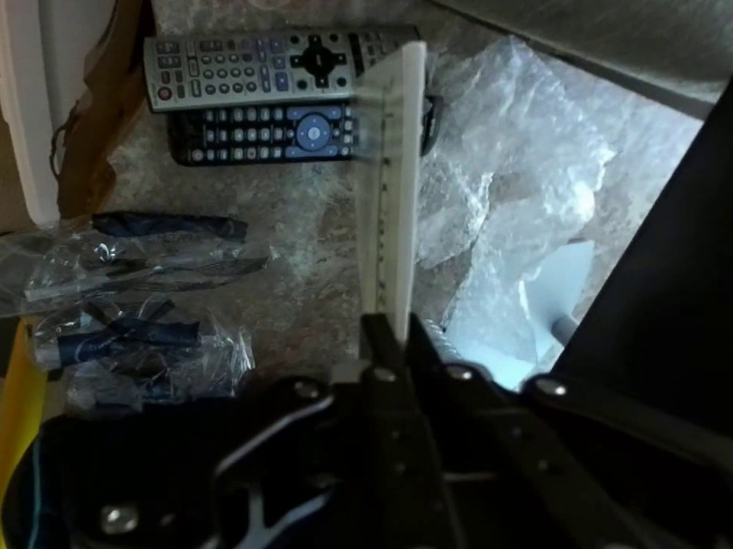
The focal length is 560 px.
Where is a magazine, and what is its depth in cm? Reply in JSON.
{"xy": [400, 183], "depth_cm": 15.6}
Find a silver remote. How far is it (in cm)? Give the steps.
Pixel: (228, 72)
Edges: (279, 31), (284, 103)
Apparent span = sqrt((284 - 279)^2 + (103 - 31)^2) = 72 px
Real span ≈ 4.9 cm
Distance from the camera = focal length * real span / apparent span = 560 * 4.9 / 72 = 38.1 cm
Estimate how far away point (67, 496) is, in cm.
41.8
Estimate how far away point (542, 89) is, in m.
0.442
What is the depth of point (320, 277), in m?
0.519
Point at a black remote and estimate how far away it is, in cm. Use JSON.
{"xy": [259, 138], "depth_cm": 38.3}
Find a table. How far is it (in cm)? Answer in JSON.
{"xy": [305, 296], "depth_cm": 52.6}
